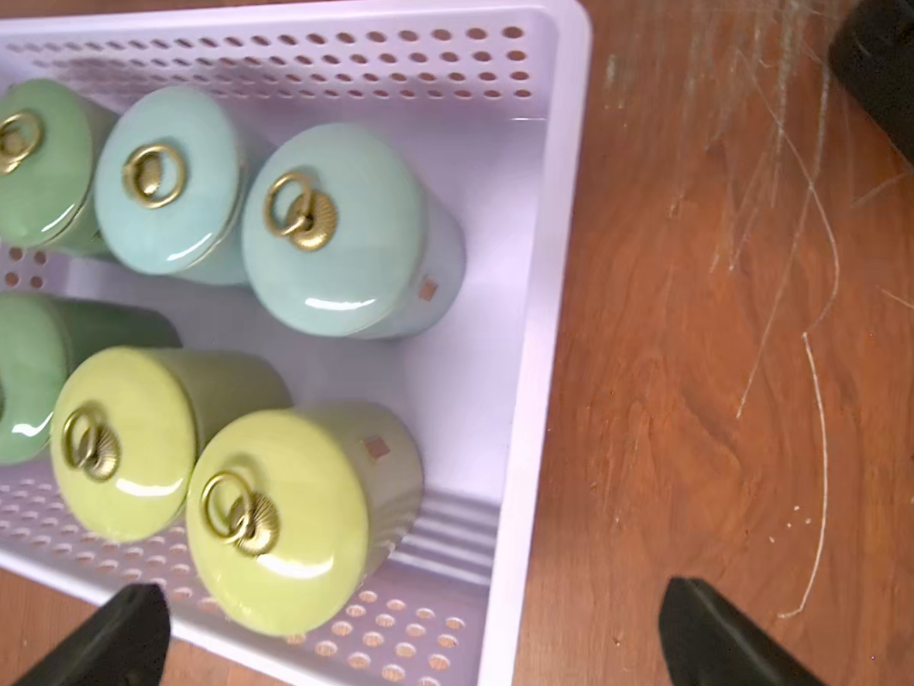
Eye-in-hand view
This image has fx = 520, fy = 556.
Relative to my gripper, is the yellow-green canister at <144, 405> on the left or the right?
left
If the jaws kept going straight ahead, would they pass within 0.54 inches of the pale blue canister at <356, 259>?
no
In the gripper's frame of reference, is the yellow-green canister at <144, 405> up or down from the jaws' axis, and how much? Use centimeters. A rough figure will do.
4 centimeters down
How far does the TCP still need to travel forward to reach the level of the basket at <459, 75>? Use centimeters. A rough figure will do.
20 centimeters
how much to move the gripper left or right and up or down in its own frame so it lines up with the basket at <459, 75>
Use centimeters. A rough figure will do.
2 centimeters to the right and 7 centimeters up
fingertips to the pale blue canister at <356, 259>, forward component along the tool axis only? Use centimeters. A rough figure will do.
12 centimeters
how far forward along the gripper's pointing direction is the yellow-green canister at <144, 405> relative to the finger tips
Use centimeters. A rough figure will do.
11 centimeters
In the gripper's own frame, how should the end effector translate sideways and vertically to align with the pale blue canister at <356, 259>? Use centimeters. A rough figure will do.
2 centimeters to the left and 2 centimeters up
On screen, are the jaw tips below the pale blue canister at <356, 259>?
yes
